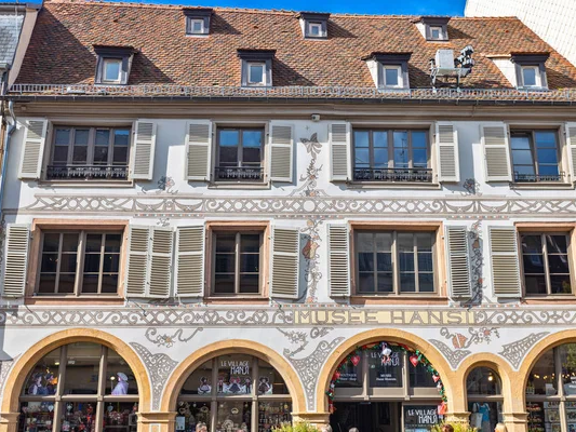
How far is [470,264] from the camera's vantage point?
16492 millimetres

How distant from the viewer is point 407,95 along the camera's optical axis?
17649 millimetres

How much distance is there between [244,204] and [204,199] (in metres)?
0.96

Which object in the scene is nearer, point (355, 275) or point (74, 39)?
point (355, 275)

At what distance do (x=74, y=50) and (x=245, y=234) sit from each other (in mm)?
7541

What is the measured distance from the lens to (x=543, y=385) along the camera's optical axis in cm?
1621

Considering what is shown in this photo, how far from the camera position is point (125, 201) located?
16.8 metres

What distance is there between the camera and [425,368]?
635 inches

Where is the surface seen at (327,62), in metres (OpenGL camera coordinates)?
(1.12, 4.31, -19.66)

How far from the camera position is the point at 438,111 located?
17.5 metres

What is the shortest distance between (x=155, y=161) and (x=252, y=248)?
10.4ft

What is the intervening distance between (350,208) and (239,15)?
870 centimetres

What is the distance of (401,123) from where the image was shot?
17527 mm

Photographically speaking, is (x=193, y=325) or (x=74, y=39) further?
(x=74, y=39)

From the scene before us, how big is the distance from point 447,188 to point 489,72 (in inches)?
171

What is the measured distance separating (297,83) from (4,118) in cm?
736

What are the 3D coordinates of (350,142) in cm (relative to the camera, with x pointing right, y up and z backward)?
(155, 183, -1731)

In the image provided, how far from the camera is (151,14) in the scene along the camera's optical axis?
21870 millimetres

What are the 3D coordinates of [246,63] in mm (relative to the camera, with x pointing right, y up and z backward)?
(-1080, 4023, -18500)

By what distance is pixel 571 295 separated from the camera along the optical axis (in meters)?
16.5

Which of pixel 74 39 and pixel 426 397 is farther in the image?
pixel 74 39
